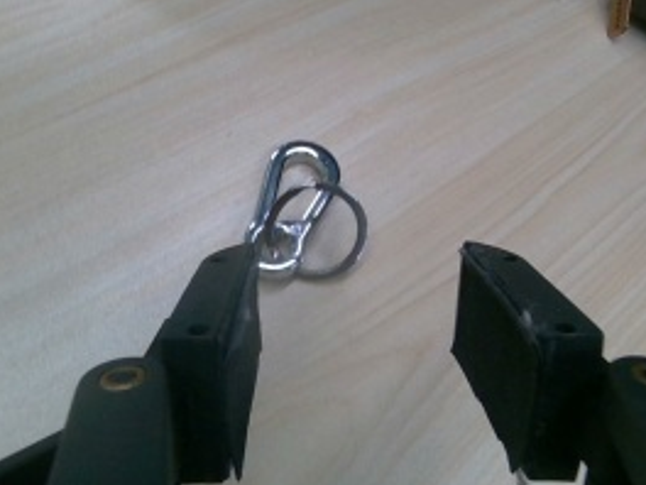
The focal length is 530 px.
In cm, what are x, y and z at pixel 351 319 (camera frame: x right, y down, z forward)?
(0.8, 2.4, 16.2)

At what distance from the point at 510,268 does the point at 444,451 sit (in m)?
0.085

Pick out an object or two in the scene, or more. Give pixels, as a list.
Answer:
- key ring [304, 209]

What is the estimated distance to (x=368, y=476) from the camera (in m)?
0.147

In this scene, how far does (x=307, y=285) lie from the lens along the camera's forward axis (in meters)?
0.162

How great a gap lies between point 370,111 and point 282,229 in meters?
0.059

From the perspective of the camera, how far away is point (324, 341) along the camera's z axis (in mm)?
158

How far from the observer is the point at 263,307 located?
0.156 metres

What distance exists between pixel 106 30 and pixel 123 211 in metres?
0.066

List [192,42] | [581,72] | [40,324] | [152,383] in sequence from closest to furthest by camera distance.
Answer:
[152,383] < [40,324] < [192,42] < [581,72]

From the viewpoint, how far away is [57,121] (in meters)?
0.159

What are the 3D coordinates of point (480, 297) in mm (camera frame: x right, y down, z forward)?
(27, 9, 91)

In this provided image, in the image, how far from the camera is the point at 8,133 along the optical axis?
0.153 m

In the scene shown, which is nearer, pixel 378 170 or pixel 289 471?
pixel 289 471

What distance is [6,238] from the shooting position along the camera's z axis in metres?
0.142

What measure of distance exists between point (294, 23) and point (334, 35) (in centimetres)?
1.5

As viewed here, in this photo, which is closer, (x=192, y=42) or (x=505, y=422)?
(x=505, y=422)

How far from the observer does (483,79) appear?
0.215 meters
